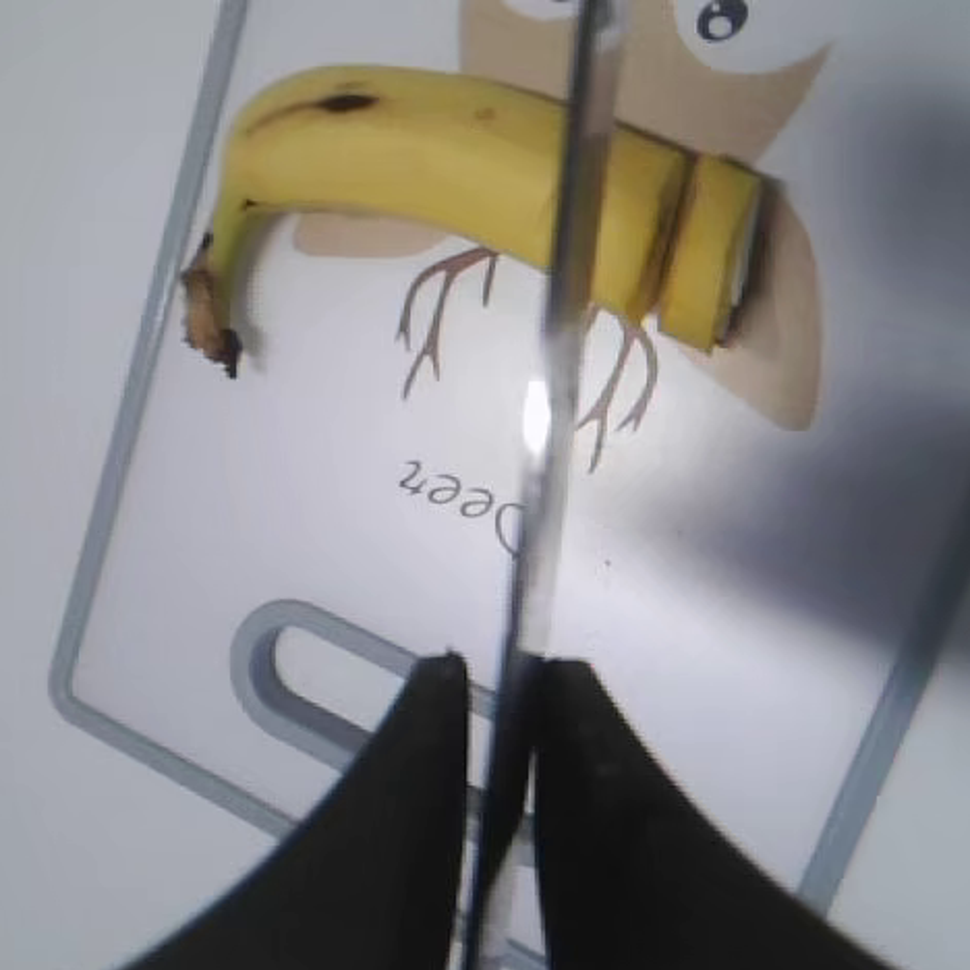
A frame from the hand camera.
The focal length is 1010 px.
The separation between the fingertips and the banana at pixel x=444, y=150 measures 150 mm.
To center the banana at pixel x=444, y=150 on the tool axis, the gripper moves 12 mm to the left and 59 mm up.
